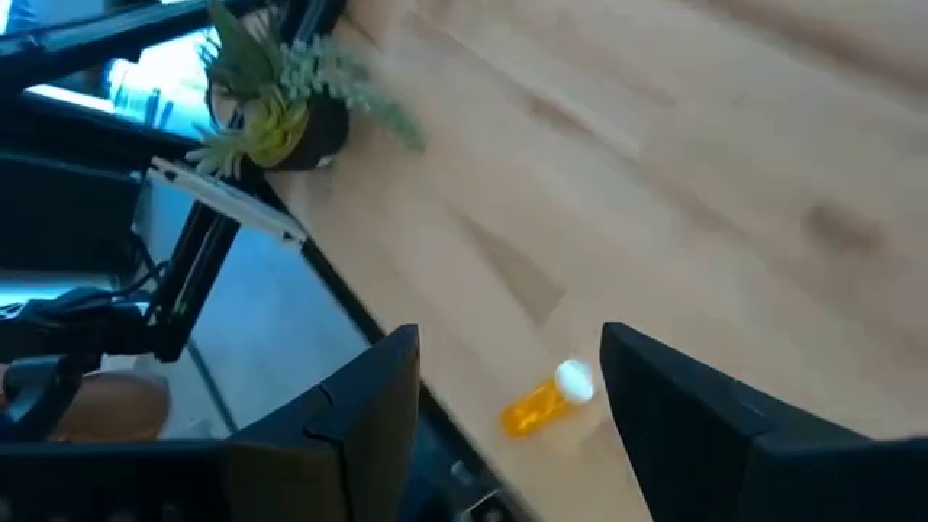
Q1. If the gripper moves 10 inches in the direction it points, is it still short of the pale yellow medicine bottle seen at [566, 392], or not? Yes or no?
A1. No.

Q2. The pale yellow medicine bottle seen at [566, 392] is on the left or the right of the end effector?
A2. Right.

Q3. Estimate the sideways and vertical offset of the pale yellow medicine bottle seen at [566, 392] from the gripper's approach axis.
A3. Right by 1.8 inches, down by 4.7 inches.

